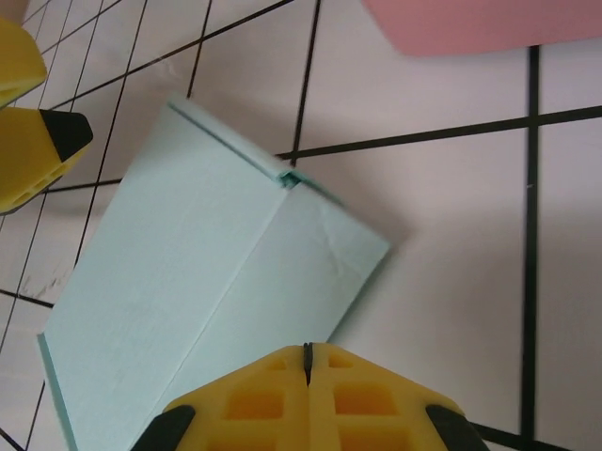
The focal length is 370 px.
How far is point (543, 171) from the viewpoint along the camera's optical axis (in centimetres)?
11.8

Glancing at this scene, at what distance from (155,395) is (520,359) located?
126 mm

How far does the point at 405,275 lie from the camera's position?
0.135 meters

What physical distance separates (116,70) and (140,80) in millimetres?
54

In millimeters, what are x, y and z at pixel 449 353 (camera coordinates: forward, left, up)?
(120, -48, -41)

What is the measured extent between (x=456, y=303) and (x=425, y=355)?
2.0 centimetres

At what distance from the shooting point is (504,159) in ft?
0.411

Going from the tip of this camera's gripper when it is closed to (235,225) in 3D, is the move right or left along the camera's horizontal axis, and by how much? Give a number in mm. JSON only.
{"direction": "left", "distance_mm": 25}

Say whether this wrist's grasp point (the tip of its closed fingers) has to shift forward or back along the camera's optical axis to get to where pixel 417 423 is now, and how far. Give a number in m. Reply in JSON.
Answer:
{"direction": "back", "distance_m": 0.036}

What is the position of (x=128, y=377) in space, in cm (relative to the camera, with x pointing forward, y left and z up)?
(15.0, 7.0, -6.0)

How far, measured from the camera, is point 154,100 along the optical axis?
0.910ft

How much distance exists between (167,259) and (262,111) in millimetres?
98

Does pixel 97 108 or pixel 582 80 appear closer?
pixel 582 80

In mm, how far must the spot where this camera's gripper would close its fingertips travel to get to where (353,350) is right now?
51

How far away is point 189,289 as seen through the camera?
141mm

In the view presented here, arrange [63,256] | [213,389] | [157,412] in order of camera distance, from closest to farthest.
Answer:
1. [213,389]
2. [157,412]
3. [63,256]

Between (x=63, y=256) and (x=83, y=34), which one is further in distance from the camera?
(x=83, y=34)

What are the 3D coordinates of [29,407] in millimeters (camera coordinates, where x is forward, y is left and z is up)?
(271, 199, -131)

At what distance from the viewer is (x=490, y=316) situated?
0.382 feet

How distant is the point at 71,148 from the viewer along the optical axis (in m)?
0.199

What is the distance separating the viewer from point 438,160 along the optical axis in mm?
139

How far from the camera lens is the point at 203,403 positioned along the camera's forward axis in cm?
6.4

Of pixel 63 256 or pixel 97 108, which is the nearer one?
pixel 63 256

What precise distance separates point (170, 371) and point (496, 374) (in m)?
0.111

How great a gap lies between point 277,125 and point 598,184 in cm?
13.8

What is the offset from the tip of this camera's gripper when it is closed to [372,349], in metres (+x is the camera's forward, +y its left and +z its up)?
(0.042, -0.024, -0.009)

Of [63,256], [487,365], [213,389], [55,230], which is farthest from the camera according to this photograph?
[55,230]
